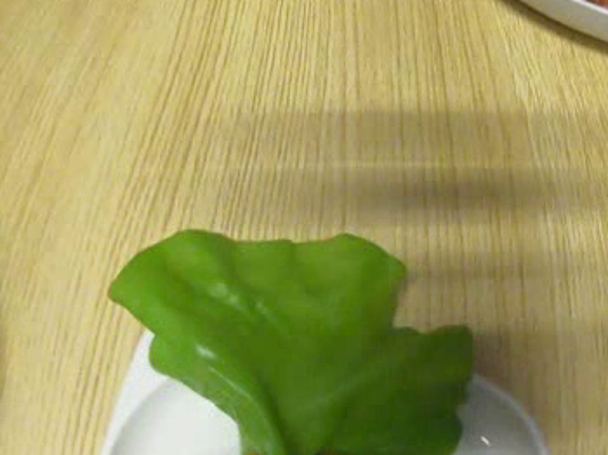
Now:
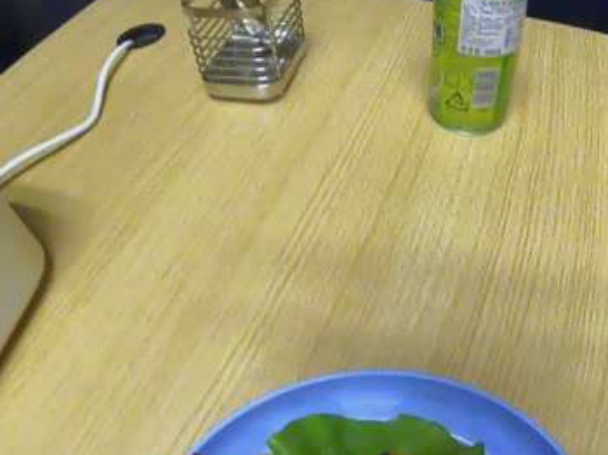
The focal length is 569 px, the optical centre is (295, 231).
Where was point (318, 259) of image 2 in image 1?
out of view
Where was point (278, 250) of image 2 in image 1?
out of view
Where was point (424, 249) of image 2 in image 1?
out of view
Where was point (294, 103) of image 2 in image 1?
out of view
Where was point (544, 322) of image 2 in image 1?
out of view
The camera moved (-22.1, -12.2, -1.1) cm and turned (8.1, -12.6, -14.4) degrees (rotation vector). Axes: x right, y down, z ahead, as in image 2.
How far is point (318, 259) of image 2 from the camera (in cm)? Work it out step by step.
In image 1: out of view, so can't triangulate
Depth by eye ≈ 35.8 cm
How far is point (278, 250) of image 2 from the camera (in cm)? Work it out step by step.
In image 1: out of view, so can't triangulate
Depth by eye ≈ 36.6 cm
